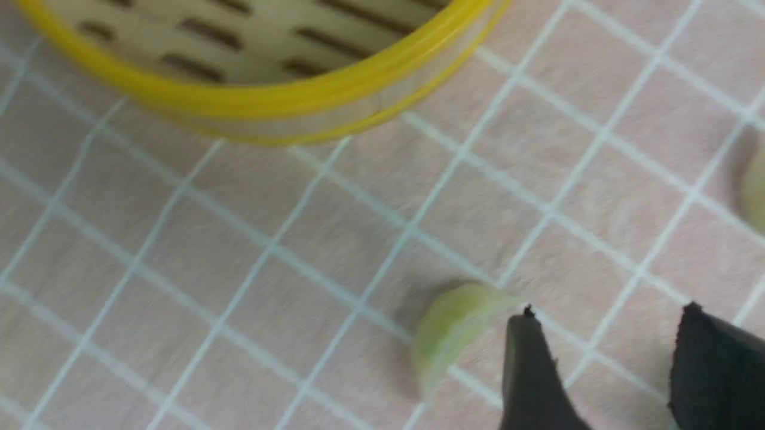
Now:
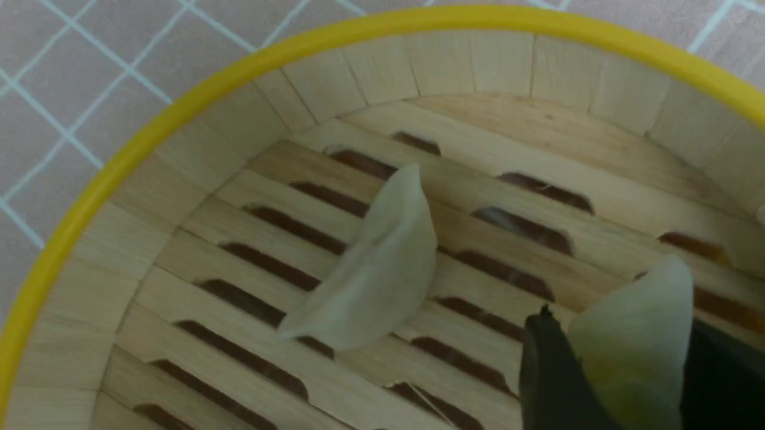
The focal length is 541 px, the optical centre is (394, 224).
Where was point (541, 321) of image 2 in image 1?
on the gripper
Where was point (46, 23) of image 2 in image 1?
out of view
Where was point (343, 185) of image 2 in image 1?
out of view
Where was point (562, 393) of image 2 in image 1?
on the gripper
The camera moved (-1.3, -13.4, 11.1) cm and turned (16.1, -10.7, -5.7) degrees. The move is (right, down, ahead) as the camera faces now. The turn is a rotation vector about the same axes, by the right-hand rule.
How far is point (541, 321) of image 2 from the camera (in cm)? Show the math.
In image 1: it moves with the camera, so can't triangulate
Estimated depth ≈ 10.6 cm
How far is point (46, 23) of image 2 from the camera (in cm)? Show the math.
In image 1: out of view, so can't triangulate
Estimated depth ≈ 28.0 cm
